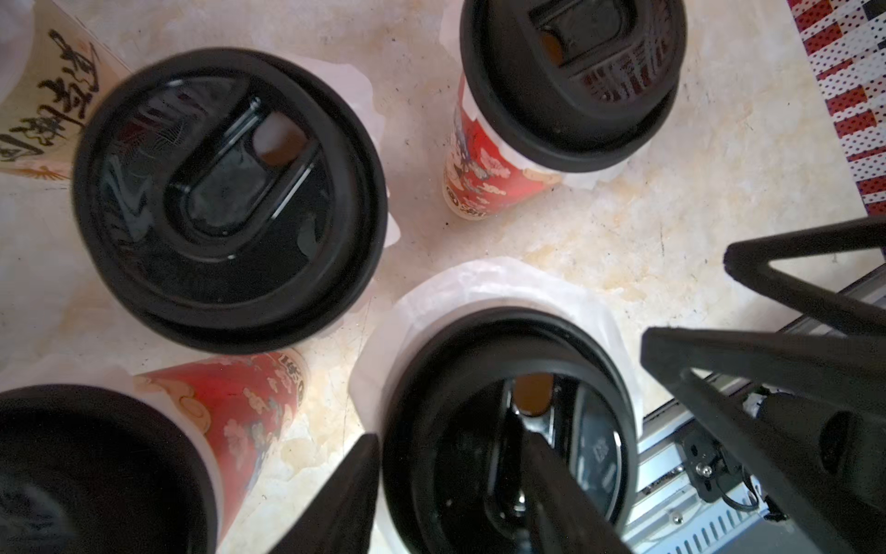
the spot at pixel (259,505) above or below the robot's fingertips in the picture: below
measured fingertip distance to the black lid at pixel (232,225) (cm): 8.8
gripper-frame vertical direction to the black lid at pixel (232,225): up
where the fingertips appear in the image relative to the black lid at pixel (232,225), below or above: below
